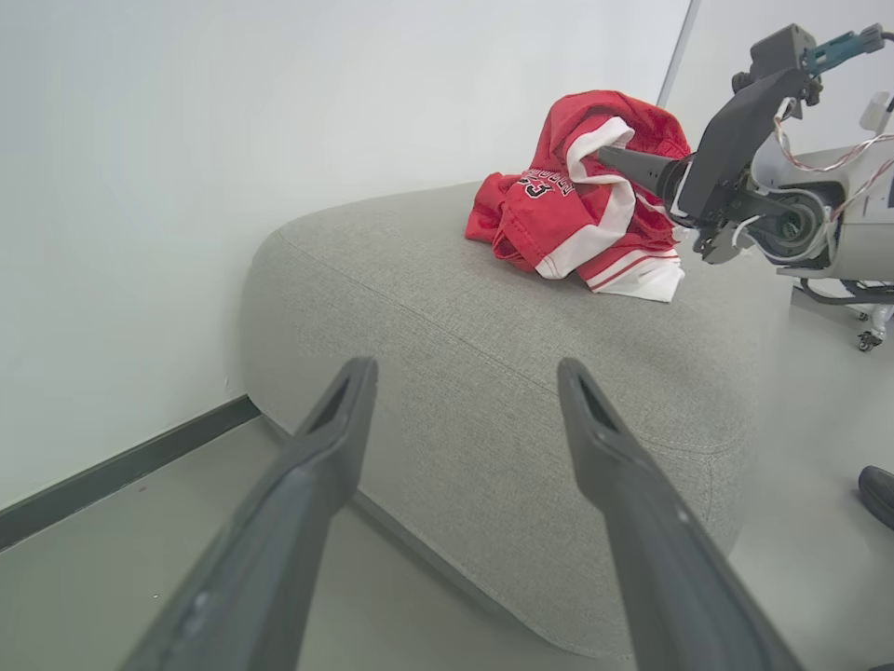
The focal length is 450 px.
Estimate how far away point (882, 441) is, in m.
0.961
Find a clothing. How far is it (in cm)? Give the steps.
Position in the image: (581, 205)
Endpoints: (568, 275), (618, 93)
Apparent size = √((618 − 568)² + (275 − 93)²) = 189 px
Physical size ≈ 17.0 cm
Depth = focal length × physical size ÷ apparent size = 450 × 17.0 ÷ 189 = 40.5 cm
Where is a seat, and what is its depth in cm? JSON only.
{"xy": [470, 307], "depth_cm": 40.9}
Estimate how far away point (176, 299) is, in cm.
52.9
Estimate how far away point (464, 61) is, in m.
0.682
